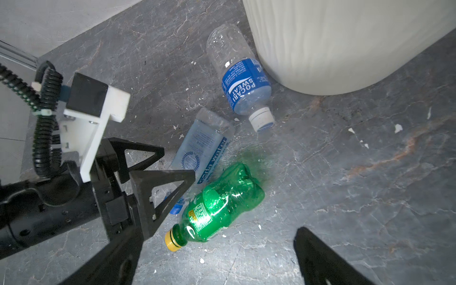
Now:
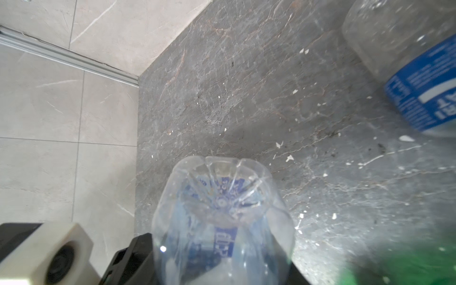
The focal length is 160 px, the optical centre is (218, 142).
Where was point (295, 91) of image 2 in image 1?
[187, 89]
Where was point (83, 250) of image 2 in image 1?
moved
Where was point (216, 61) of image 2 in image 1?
[131, 58]
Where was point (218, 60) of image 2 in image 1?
[133, 57]
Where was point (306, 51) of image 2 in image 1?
[194, 63]
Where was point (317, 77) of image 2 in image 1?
[199, 81]
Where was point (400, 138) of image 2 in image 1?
[234, 119]
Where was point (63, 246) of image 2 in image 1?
moved
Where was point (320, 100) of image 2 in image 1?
[201, 96]
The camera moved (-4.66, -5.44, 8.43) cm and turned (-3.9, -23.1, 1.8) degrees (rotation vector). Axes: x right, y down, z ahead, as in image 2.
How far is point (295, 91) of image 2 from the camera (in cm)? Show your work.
In image 1: (187, 89)
Lens distortion: small
Without the rotation = (187, 89) rotated by (3.9, 23.1, -1.8) degrees = (251, 76)
Shift in x = 251 − 295 = -44 px
Pixels from centre = 251 − 218 = 33 px
Depth = (focal length × move right − pixels from centre × move ahead) ÷ shift = (160 × (-4.66) − 33 × 8.43) ÷ (-44) = (-745.6 − 278.19) ÷ (-44) = -1023.79 ÷ (-44) = 23.3 cm
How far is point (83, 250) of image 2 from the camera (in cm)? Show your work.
In image 1: it moved, so can't triangulate
Estimated depth ≈ 11.4 cm
